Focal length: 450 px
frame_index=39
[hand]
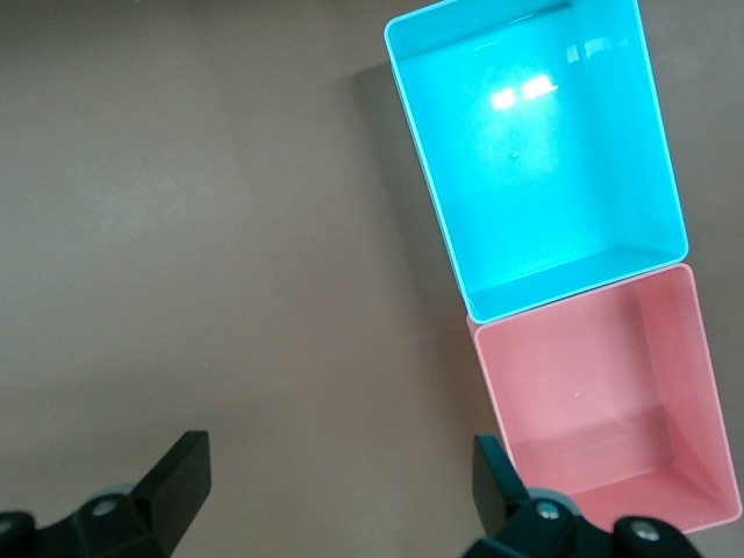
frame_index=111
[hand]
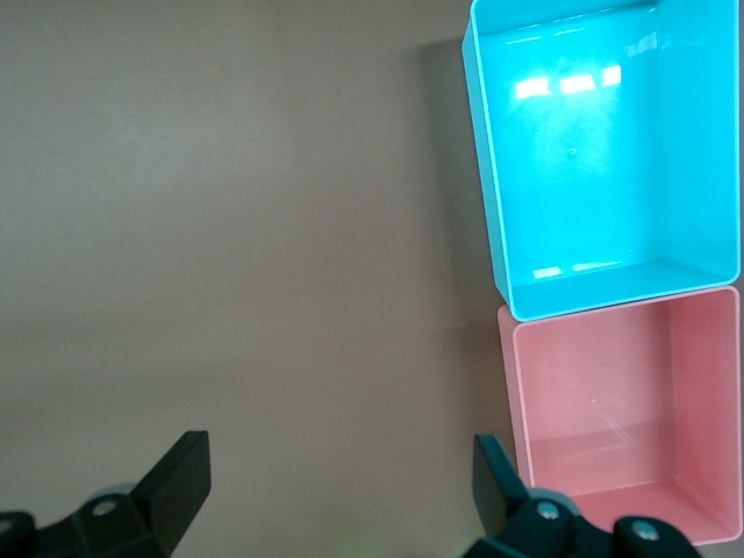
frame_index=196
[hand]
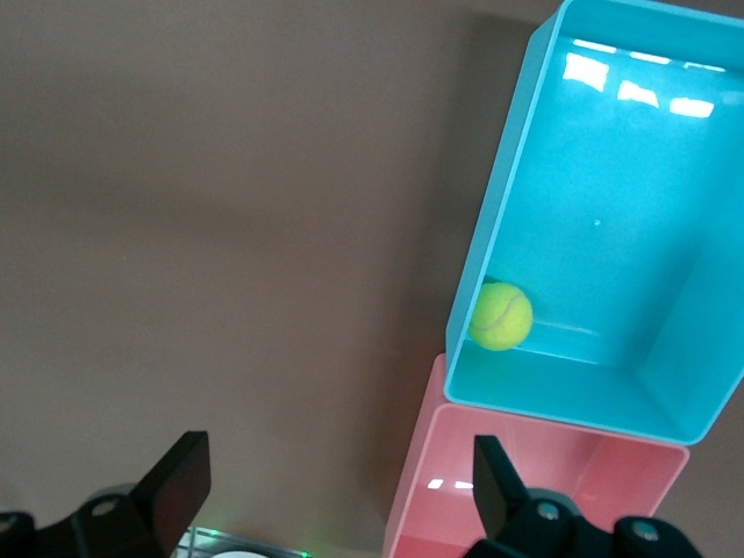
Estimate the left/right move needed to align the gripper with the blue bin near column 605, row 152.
right 22.3 centimetres
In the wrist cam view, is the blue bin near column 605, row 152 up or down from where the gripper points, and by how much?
up 14.7 centimetres
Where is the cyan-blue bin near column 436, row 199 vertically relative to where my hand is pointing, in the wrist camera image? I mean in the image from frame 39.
up 10.8 centimetres
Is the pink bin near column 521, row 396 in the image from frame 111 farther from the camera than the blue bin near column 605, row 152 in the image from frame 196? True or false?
true
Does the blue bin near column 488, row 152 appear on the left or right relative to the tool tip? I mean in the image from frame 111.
right
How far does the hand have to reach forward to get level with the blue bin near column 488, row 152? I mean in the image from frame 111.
approx. 31.3 centimetres
